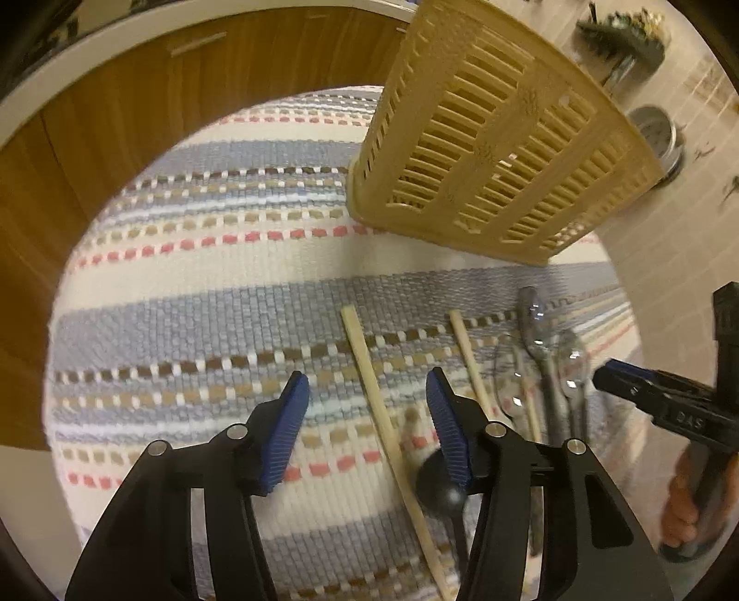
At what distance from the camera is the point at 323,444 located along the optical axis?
12.1 centimetres

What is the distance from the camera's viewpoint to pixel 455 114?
0.099m

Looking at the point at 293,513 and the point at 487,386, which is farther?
the point at 487,386

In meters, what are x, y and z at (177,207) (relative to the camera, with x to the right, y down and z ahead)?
(-0.123, -0.063, 0.143)

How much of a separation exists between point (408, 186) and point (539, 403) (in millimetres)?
167

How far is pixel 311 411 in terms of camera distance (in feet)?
0.417

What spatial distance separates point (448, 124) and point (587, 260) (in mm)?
278

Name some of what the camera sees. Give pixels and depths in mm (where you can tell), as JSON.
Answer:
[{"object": "striped woven mat", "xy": [208, 296], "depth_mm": 132}, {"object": "beige slotted utensil basket", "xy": [499, 152], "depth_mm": 112}, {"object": "tiled floor", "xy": [669, 231]}, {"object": "black spoon", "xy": [439, 485], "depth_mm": 108}]

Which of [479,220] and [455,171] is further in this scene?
[479,220]

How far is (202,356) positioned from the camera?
0.392ft

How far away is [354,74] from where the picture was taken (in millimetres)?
848

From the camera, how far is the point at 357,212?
173 mm

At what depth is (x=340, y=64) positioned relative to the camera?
2.661 ft

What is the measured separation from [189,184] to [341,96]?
0.628 feet

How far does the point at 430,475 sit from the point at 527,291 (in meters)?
0.156

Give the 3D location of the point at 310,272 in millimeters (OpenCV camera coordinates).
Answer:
(-33, -19, 155)

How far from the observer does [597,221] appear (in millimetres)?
153

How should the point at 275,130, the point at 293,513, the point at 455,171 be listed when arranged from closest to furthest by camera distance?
1. the point at 293,513
2. the point at 455,171
3. the point at 275,130
